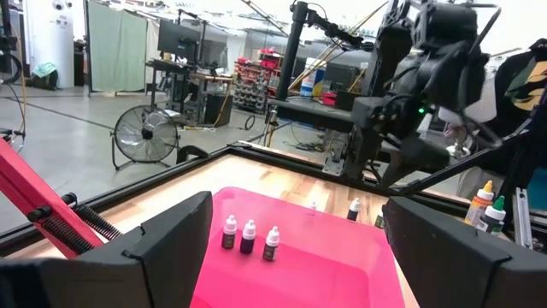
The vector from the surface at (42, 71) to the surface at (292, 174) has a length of 490.0 cm.
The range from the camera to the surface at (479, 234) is 7.3 cm.
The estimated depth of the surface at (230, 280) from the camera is 37.1 cm.
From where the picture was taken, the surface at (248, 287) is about 36.3 cm away.
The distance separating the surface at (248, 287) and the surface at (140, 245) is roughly 33.8 cm.
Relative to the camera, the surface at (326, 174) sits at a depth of 89.7 cm.
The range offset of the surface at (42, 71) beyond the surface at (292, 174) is 316.6 cm.
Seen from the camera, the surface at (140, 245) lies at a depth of 6.2 cm.
